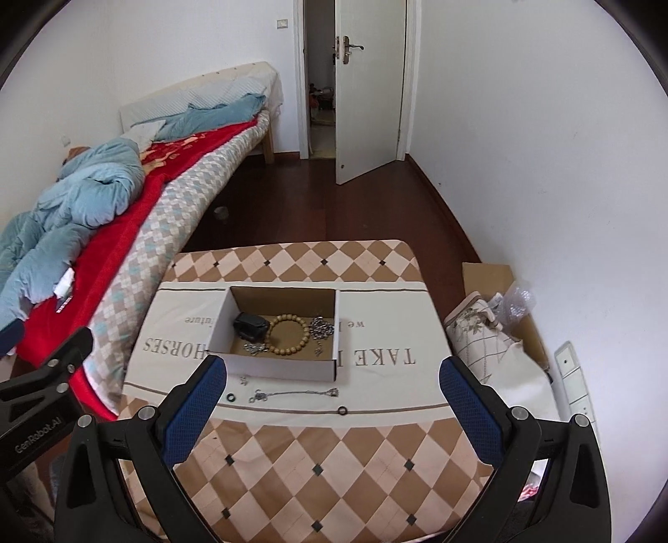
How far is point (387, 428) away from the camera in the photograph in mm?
312

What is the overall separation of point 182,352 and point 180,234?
17.39 inches

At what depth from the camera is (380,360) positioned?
386mm

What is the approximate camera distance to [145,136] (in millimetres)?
1427

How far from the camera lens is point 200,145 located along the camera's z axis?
113.3cm

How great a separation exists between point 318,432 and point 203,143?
147.5 cm

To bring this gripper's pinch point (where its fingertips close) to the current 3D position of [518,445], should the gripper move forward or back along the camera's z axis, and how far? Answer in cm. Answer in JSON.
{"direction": "back", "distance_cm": 8.2}

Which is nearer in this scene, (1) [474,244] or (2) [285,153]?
(1) [474,244]

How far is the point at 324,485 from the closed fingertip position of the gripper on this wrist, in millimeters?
259

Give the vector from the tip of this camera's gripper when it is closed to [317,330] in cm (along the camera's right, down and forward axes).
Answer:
(-2.6, 4.0, 29.1)

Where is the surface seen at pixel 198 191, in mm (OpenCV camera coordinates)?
(-491, -340, 812)

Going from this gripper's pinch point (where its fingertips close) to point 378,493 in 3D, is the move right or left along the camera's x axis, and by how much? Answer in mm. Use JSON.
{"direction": "right", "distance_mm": 59}

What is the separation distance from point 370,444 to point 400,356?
0.15m

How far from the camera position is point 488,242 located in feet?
3.34

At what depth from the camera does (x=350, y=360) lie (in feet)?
1.27

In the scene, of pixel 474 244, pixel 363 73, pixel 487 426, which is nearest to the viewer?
pixel 487 426

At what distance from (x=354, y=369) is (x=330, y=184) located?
1619mm

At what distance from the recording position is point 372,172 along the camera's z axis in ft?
6.30

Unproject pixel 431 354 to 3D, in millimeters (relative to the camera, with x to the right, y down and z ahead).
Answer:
(164, 115, 391)

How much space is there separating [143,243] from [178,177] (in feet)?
1.30

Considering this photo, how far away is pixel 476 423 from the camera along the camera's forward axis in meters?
0.07

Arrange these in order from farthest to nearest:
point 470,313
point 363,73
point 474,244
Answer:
1. point 363,73
2. point 474,244
3. point 470,313

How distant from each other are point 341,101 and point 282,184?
754 mm

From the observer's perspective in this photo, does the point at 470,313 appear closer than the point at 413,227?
Yes

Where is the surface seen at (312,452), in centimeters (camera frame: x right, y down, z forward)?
(-2.6, 22.4, 29.1)

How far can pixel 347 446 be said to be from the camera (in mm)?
297

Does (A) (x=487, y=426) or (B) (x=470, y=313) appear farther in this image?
(B) (x=470, y=313)
